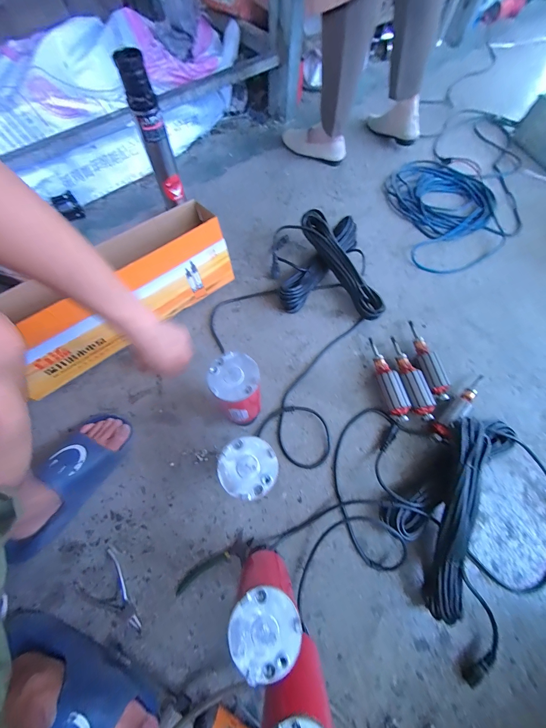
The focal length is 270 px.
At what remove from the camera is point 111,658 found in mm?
444

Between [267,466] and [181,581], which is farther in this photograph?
[181,581]

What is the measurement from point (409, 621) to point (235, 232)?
1018 millimetres

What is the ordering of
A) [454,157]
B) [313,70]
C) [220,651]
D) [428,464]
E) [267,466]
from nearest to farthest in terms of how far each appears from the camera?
[267,466] < [220,651] < [428,464] < [454,157] < [313,70]

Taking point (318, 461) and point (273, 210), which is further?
point (273, 210)

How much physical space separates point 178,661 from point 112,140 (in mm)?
1263

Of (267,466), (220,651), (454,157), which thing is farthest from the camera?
(454,157)

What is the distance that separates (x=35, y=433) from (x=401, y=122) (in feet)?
4.810

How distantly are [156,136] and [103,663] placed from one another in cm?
101.6

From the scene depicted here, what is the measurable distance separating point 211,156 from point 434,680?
4.827 feet

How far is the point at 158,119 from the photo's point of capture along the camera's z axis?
59.2cm

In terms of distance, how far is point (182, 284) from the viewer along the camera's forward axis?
2.077 ft

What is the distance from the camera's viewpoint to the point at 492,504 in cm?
55.9

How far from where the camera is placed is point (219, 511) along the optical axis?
0.533 meters

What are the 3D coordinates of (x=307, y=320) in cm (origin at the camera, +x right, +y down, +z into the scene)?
(9.2, -11.6, 71.1)

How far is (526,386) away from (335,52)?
0.990 meters

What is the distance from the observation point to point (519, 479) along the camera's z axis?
580 millimetres

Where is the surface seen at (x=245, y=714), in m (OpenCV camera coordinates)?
(-0.044, 0.559, 0.427)

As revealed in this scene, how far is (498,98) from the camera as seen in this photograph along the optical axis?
1302mm

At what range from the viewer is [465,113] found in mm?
1171

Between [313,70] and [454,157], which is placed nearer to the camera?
[454,157]

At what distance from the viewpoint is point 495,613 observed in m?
0.485

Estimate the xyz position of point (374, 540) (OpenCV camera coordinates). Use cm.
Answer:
(19.6, 34.1, 51.7)
